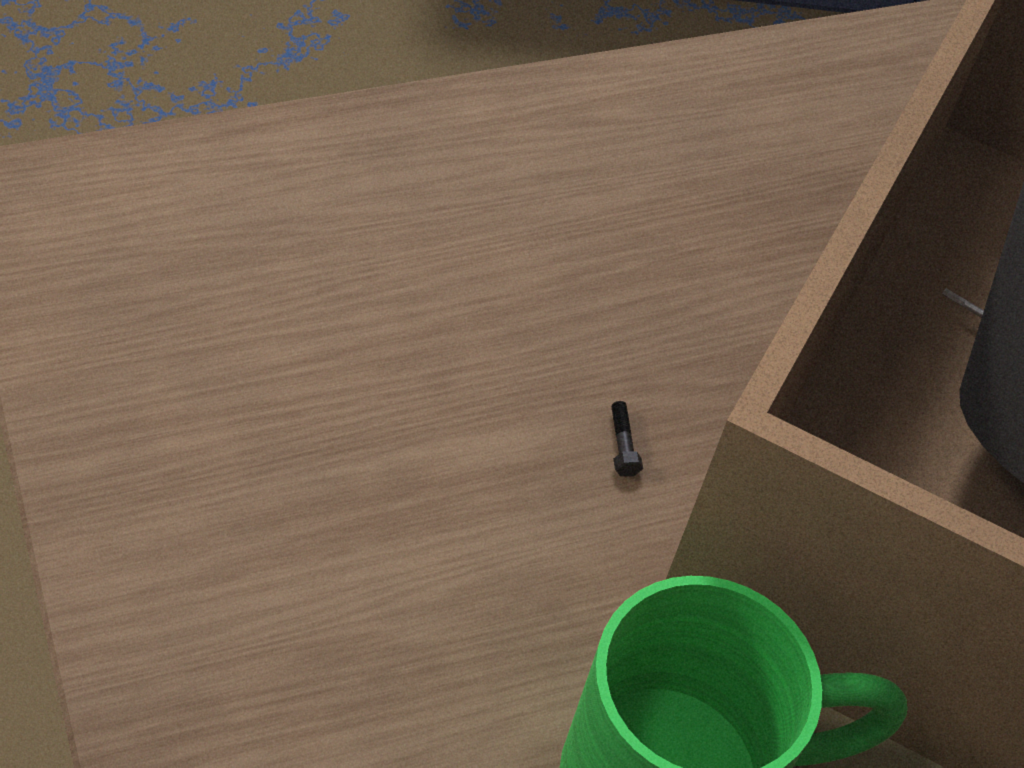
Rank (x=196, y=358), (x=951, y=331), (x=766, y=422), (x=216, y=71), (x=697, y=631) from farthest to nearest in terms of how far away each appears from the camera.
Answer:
1. (x=216, y=71)
2. (x=951, y=331)
3. (x=196, y=358)
4. (x=697, y=631)
5. (x=766, y=422)

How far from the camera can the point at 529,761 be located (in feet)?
1.845

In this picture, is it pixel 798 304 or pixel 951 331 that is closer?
pixel 798 304

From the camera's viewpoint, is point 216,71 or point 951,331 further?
point 216,71

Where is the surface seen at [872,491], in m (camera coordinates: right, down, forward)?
(0.104, 0.031, 0.495)

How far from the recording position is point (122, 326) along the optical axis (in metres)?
0.647

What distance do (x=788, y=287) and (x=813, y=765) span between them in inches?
8.24

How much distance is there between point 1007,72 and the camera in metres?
0.725

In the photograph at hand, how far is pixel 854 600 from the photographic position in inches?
21.10

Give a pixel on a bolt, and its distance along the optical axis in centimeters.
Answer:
[626,451], 62.9 centimeters

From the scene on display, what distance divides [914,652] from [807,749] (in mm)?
47

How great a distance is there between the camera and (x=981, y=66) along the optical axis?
0.729 meters

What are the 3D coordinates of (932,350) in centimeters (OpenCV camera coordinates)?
(16.8, -1.3, 68.3)

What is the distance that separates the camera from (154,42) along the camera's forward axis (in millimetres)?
2002

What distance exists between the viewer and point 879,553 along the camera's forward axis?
51.3 centimetres

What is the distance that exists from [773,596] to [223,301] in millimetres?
244

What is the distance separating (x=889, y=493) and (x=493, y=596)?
0.526 ft

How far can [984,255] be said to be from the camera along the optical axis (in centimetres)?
71.7
